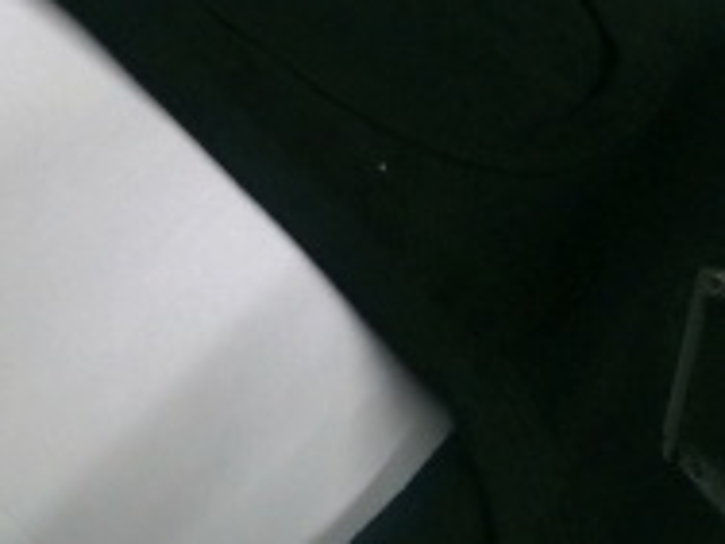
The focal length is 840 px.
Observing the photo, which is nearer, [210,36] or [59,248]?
[59,248]

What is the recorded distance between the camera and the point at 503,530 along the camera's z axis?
19.4 cm

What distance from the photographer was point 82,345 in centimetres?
18.4

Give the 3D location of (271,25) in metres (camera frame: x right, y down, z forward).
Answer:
(-0.027, -0.073, 0.243)

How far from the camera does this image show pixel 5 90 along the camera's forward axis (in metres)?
0.21

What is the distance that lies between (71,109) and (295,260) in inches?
2.83

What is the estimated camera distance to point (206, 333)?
0.642ft

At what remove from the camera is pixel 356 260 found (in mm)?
215

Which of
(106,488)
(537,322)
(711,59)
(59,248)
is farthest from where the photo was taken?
(711,59)

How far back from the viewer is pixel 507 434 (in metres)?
0.21

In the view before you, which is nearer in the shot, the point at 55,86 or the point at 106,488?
the point at 106,488

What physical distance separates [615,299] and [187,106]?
0.12m

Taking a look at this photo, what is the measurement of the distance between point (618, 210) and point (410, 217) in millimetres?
62

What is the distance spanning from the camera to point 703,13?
30.3cm

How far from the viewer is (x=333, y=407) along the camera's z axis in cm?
19.8

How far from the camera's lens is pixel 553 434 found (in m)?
0.21

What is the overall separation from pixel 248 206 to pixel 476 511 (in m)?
0.09

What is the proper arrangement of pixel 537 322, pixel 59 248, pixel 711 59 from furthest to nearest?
pixel 711 59 → pixel 537 322 → pixel 59 248

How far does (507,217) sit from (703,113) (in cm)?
8.4

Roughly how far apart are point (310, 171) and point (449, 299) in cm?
4.8

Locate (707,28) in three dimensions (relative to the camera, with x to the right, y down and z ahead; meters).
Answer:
(0.110, -0.080, 0.300)

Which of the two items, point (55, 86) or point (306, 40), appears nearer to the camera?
point (55, 86)

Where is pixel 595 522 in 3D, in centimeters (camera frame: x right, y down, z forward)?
(5.0, 5.6, 20.4)
